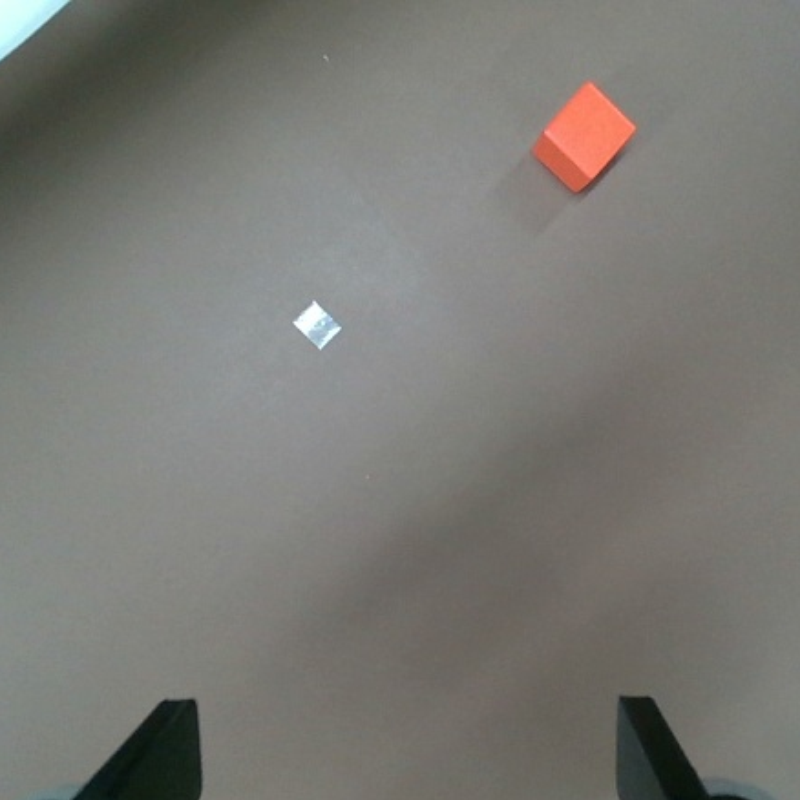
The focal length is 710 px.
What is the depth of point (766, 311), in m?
0.58
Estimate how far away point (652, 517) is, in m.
0.59
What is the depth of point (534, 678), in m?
0.60
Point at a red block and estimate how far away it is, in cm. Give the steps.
Location: (589, 132)
Edge pixels: (558, 114), (609, 161)
Span in the image = sqrt((609 - 558)^2 + (161 - 114)^2) = 69 px
True span: about 5.0 cm
Depth = focal length * true span / span in the image = 710 * 5.0 / 69 = 51.4 cm
